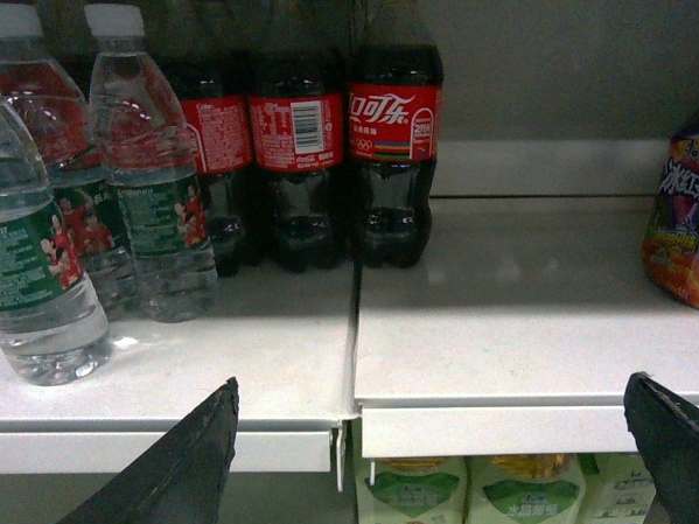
Along the approach vector, what's the offset from the TCP to the bottle near (141,131)?
24 cm from the fingertips.

Is the bottle near (141,131) positioned to the left or right of the gripper in this frame?
Should be left.

